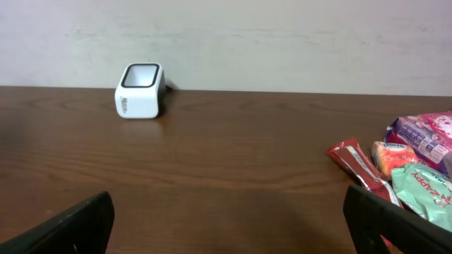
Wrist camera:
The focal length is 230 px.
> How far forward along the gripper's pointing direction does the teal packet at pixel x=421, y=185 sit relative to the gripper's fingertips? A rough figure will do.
14 centimetres
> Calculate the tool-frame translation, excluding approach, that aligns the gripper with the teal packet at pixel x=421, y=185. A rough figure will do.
Right by 23 centimetres, down by 10 centimetres
